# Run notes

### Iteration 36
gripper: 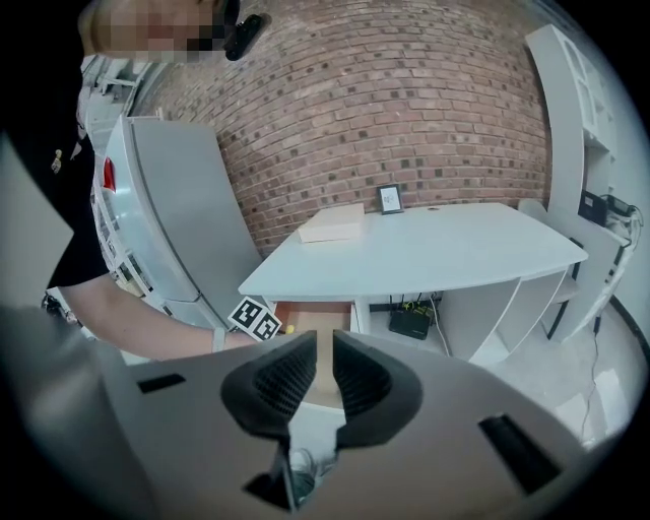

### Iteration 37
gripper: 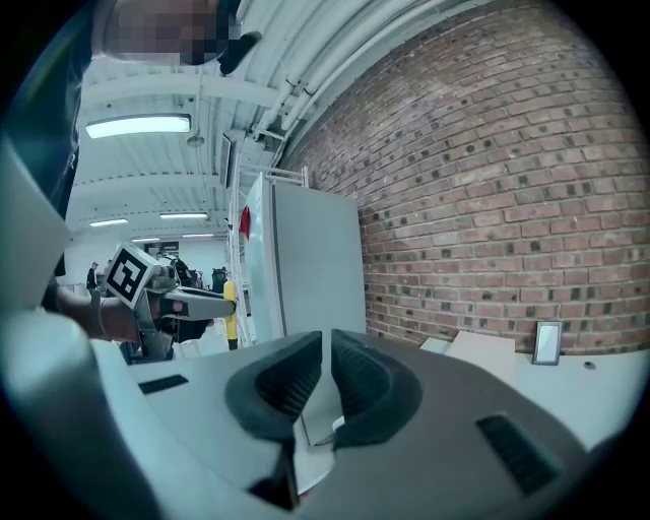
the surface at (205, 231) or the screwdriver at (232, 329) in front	screwdriver at (232, 329)
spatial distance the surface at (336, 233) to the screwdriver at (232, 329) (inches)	24.5
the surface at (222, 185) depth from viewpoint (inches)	87.7
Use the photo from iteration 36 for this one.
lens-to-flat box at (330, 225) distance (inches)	21.9
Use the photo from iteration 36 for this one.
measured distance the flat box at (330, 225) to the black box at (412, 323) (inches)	34.7
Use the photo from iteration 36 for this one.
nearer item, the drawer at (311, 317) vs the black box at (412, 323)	drawer
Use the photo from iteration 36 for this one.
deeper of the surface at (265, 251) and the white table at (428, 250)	surface at (265, 251)
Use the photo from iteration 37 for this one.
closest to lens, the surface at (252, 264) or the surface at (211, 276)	surface at (252, 264)
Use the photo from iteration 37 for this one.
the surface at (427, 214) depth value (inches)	23.7
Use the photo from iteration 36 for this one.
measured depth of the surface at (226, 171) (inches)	32.3
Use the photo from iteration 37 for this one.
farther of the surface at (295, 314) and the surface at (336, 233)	surface at (336, 233)
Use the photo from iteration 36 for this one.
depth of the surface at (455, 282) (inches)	10.4
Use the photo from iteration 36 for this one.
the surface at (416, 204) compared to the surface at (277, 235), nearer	surface at (416, 204)
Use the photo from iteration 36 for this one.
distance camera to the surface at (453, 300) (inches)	27.5
